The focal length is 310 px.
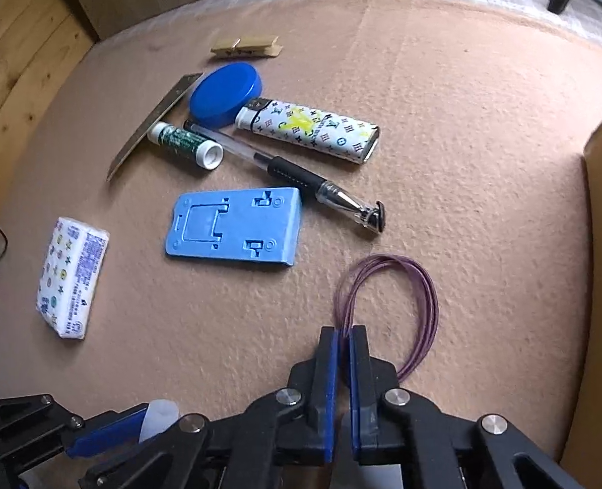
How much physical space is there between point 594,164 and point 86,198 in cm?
35.2

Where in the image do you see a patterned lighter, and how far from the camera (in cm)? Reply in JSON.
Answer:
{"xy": [311, 129], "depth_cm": 15.2}

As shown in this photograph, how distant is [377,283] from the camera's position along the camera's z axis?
13.1 cm

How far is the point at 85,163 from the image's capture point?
0.238m

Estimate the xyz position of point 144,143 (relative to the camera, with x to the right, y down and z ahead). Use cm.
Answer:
(-12.3, -7.8, 21.0)

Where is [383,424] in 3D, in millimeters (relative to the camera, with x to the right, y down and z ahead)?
(20, 47, 69)

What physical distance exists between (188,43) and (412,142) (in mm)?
245

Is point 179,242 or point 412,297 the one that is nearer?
point 412,297

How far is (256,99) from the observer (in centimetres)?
17.2

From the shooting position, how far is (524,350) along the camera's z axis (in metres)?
0.102

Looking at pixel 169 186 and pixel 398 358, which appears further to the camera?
pixel 169 186

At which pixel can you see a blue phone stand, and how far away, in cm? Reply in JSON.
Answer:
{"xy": [236, 228], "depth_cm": 15.3}

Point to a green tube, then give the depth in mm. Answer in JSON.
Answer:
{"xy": [185, 142], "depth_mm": 172}

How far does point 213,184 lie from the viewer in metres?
0.174

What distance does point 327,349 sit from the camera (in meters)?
0.105

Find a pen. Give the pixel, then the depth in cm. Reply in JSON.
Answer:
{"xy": [285, 172], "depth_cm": 15.1}

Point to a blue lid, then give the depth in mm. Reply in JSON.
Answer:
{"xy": [224, 94], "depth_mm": 179}

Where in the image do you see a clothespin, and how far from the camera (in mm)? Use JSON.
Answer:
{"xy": [246, 46], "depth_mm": 194}

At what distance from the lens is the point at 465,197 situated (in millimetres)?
129

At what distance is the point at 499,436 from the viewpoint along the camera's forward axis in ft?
0.172

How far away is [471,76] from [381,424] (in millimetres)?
186

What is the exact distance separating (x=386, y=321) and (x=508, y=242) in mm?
67

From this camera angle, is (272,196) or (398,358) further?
(272,196)
